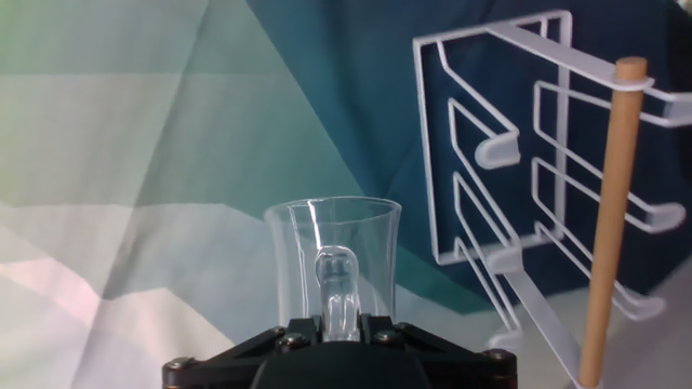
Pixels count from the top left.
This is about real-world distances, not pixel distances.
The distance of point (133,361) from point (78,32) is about 34 centimeters.
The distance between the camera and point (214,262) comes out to 48 centimeters.
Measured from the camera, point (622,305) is 38 centimeters away.
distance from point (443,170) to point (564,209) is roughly 14 centimeters
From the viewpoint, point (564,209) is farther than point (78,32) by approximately 13 centimeters.
